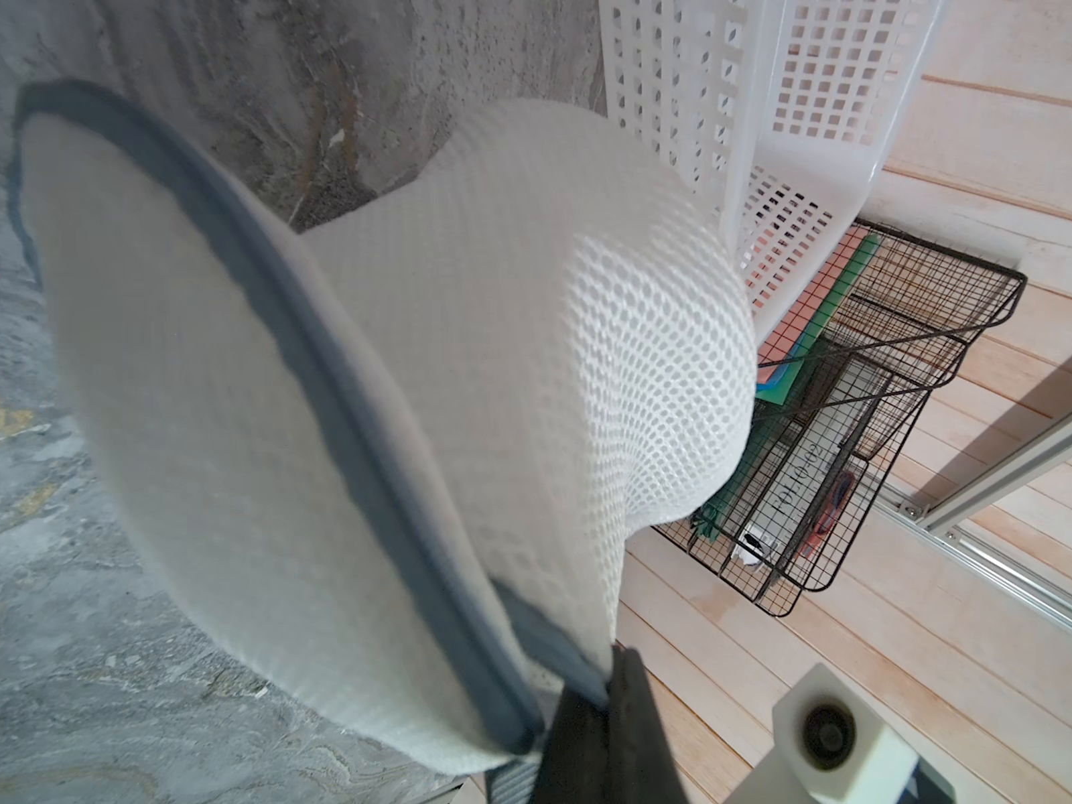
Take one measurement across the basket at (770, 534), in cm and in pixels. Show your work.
True span ≈ 49.9 cm
Edge pixels: (721, 577), (944, 246)
Apparent span = √((944 − 721)² + (577 − 246)²) = 399 px
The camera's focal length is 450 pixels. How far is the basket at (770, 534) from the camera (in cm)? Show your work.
Distance = focal length × true span ÷ apparent span = 450 × 49.9 ÷ 399 = 56.3 cm
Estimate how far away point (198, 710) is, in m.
0.225
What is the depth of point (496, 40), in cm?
18.1
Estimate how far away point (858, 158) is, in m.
0.358
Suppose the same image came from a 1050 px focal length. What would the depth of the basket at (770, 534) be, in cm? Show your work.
Distance = focal length × true span ÷ apparent span = 1050 × 49.9 ÷ 399 = 131.3 cm
